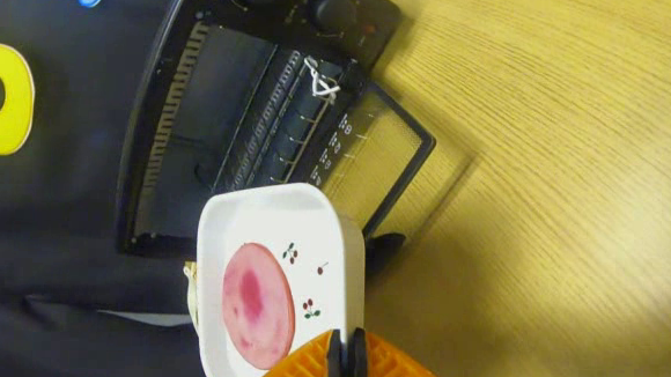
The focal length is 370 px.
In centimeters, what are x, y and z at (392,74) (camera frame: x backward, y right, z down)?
(-26.8, 4.3, -9.9)

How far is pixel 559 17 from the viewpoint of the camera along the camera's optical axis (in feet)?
0.538

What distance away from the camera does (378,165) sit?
0.270 meters

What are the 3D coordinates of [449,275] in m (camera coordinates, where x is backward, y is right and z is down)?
(-0.205, 0.066, 0.059)

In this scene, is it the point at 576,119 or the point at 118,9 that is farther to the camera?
the point at 118,9

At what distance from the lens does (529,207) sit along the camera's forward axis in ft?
0.566

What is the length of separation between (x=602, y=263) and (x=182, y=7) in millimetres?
308

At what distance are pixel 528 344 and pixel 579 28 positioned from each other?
0.650 ft

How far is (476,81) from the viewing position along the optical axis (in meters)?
0.208

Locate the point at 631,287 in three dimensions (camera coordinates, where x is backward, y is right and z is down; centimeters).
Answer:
(-12.3, 13.2, 5.3)

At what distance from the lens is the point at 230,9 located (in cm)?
23.1

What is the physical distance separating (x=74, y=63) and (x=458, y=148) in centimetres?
73.4

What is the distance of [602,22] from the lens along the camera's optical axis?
0.467 ft

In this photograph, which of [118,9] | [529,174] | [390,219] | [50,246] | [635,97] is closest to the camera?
[635,97]

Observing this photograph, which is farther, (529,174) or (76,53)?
(76,53)

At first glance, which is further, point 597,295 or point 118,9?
point 118,9

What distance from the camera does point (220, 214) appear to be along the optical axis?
227 millimetres

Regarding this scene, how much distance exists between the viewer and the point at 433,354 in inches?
7.97

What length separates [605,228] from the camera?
0.139 metres

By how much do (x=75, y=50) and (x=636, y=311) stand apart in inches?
33.92

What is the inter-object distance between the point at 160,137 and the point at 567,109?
0.285 meters

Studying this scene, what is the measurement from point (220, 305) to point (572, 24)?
294 millimetres

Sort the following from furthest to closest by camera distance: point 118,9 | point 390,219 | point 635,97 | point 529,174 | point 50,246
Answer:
point 50,246, point 118,9, point 390,219, point 529,174, point 635,97
